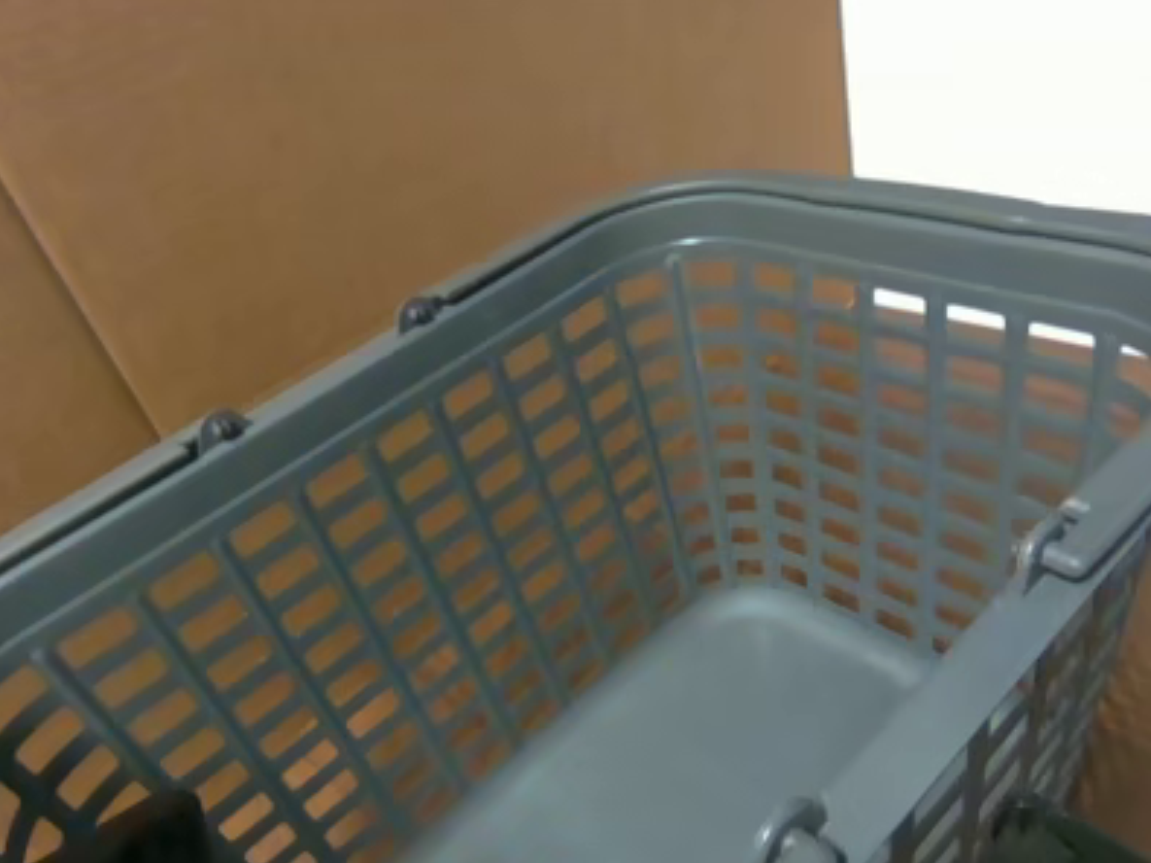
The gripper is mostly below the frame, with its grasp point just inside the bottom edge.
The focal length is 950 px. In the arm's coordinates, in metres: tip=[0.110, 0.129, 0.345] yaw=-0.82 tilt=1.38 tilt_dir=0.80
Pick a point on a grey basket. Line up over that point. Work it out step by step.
Grey basket: at (642, 581)
Spot straight below the gripper: below the picture
Offset right in the picture: about -0.029 m
Offset up in the picture: about 0.343 m
Picture right, in the arm's axes = (cos(yaw), sin(yaw)) = (cos(-0.82), sin(-0.82)) = (0.682, -0.731)
Picture up, in the arm's axes = (-sin(yaw), cos(yaw)) = (0.731, 0.682)
Move = offset right * picture right + offset up * picture up = -0.029 * (0.682, -0.731) + 0.343 * (0.731, 0.682) = (0.231, 0.255) m
Goal = tip + move = (0.110, 0.129) + (0.231, 0.255) = (0.341, 0.384) m
Distance to move = sqrt(0.231^2 + 0.255^2) = 0.344 m
Lined up before the move (within 0.02 m)? 0.344 >= 0.02, so no
